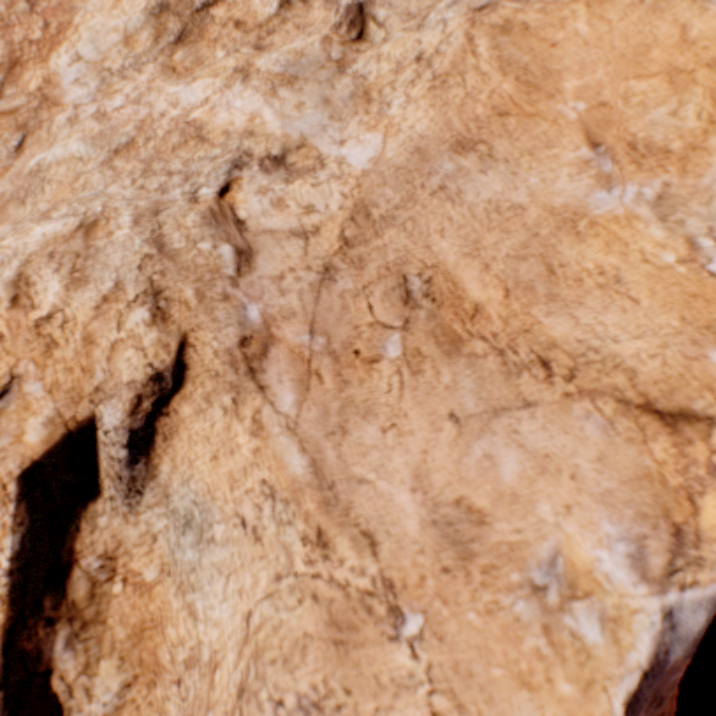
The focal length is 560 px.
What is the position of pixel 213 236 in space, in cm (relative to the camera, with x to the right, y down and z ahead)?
(-381, -319, 1420)

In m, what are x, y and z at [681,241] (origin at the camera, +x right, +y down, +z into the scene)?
(7.30, -2.71, 13.92)

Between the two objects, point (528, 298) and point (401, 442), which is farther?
point (528, 298)

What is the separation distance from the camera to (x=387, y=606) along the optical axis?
32.7ft

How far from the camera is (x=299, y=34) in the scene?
65.3 feet

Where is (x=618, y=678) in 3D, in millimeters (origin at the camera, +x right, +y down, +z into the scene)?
(4059, 5082, 9882)

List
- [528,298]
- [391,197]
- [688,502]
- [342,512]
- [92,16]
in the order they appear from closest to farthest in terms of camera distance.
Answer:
[342,512] → [688,502] → [528,298] → [391,197] → [92,16]

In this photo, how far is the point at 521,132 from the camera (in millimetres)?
15121

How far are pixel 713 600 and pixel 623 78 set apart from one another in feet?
40.2

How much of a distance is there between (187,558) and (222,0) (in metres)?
20.8

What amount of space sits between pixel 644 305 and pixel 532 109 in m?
5.98

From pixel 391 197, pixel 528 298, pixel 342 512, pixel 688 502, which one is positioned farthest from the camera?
pixel 391 197

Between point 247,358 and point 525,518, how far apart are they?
6571 millimetres

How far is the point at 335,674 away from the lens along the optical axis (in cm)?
955

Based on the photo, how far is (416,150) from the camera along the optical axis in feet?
50.8

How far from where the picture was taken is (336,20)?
19.5 metres

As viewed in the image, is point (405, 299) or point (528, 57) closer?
point (405, 299)

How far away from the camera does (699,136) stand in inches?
574

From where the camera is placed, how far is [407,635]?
978 cm

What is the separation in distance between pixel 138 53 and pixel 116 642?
2092 cm

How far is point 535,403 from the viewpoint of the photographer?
514 inches

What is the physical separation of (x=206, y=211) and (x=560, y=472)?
1052cm
